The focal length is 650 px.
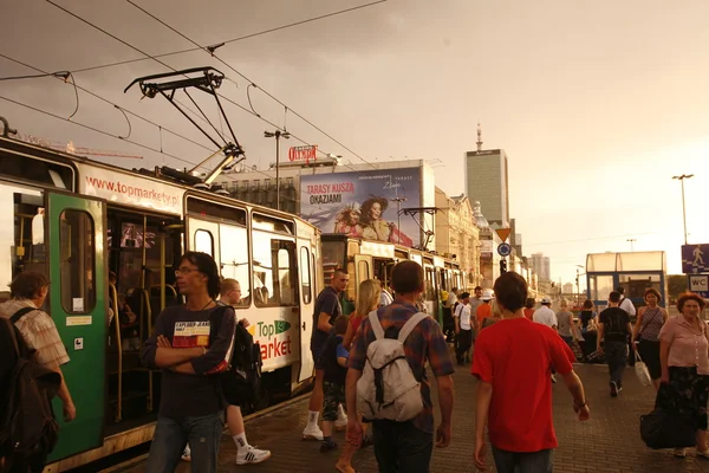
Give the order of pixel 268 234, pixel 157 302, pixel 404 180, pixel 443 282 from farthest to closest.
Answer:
pixel 404 180, pixel 443 282, pixel 268 234, pixel 157 302

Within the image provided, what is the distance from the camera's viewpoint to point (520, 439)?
3568 millimetres

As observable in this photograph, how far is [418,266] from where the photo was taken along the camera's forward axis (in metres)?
4.05

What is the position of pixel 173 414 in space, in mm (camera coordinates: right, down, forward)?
(-1033, 1013, 3676)

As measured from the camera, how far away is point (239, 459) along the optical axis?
20.2 ft

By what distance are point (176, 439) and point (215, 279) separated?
0.94 meters

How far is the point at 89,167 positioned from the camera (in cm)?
611

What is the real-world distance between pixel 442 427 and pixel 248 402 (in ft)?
3.88

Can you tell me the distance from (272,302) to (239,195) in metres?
65.8

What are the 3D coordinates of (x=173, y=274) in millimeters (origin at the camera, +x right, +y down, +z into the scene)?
(-2213, 468, 7871)

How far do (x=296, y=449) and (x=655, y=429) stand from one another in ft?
11.9

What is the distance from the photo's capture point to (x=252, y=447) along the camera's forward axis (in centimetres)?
636

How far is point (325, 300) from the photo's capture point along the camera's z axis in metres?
7.09

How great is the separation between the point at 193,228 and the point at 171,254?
0.72m

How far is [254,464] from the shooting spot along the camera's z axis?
20.4ft

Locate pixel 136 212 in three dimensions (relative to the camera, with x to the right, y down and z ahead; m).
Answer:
(-2.36, -0.26, 6.97)

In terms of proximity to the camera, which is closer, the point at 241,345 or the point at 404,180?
the point at 241,345

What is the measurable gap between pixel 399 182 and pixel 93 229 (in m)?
62.2

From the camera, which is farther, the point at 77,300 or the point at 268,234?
the point at 268,234

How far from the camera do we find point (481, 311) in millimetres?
14344

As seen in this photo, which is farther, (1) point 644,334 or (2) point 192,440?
(1) point 644,334

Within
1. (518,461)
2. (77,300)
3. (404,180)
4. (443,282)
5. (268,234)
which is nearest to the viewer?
(518,461)

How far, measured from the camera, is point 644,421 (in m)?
6.55
